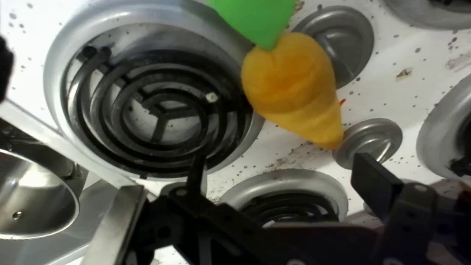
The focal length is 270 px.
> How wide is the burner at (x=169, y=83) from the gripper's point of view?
11.5 cm.
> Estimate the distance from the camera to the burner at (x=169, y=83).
16.4 cm.
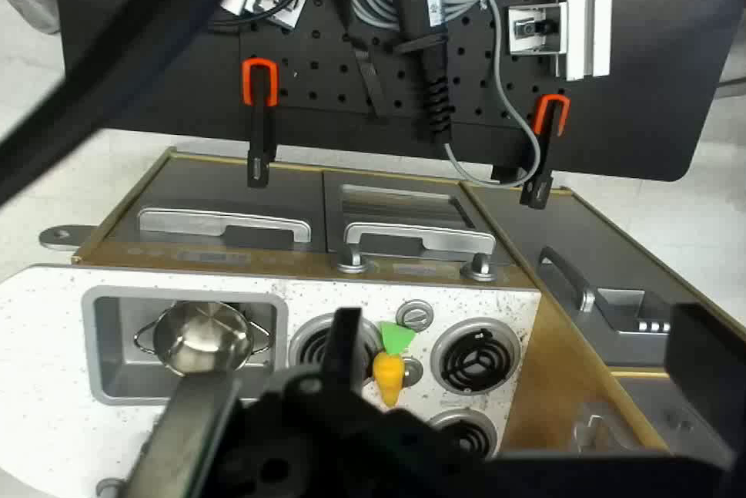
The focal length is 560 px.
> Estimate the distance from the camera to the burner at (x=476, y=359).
79.0 cm.
